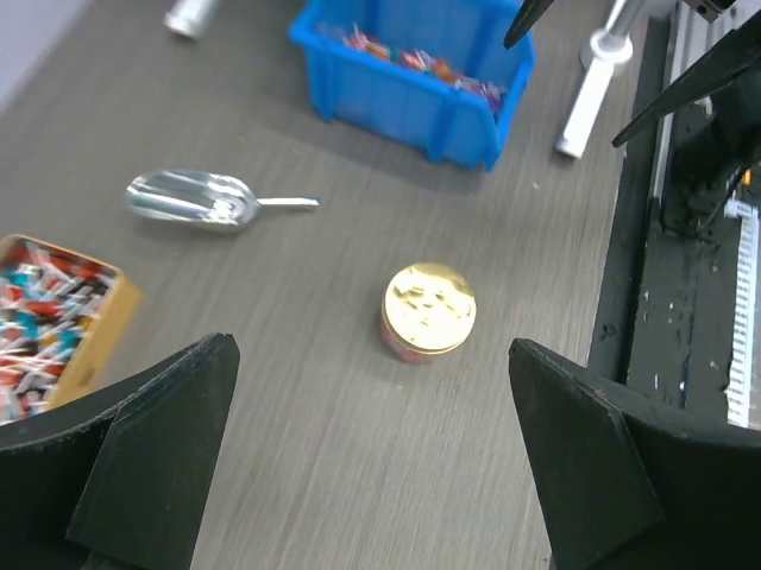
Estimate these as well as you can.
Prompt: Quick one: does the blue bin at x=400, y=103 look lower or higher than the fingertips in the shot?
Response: higher

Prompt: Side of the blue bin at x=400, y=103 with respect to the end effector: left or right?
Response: right

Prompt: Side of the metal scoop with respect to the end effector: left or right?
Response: left

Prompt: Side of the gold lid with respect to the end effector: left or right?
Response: right

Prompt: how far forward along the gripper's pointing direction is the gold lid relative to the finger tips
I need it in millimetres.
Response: 171

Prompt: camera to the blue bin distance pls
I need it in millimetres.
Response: 480

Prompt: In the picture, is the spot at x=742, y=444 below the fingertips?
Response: yes

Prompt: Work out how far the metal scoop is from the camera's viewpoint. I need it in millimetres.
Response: 454

